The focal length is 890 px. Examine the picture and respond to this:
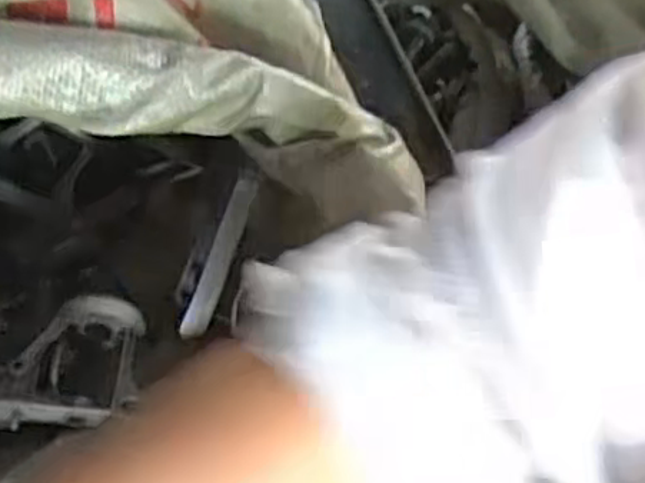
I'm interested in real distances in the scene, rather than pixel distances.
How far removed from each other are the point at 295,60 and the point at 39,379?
19.4 centimetres

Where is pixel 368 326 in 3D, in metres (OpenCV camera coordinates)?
(0.014, 0.025, 0.269)

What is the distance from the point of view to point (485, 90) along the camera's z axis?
90.2 centimetres

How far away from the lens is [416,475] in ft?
0.907

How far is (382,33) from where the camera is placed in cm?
65.9

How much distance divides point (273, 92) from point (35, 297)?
204 millimetres

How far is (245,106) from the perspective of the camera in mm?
397

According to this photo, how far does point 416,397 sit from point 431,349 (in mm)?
15

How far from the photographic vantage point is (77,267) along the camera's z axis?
0.533 metres

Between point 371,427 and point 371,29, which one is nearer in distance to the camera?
point 371,427

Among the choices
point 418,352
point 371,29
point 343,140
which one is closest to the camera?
point 418,352

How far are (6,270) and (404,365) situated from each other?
32.6 centimetres

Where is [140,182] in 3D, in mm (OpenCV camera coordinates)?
(-108, -36, 546)

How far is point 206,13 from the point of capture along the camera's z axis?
0.441 m

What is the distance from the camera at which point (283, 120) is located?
403 mm

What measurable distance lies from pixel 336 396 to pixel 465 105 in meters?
0.645

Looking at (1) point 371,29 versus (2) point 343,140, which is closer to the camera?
(2) point 343,140

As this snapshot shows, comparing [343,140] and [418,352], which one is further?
[343,140]

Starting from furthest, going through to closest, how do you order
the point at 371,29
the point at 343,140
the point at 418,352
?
the point at 371,29, the point at 343,140, the point at 418,352

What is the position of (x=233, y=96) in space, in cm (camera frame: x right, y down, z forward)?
(-3.8, -6.4, 39.1)

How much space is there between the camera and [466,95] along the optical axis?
2.903 ft

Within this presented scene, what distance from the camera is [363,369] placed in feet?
0.886

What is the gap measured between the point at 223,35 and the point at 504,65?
0.581 meters
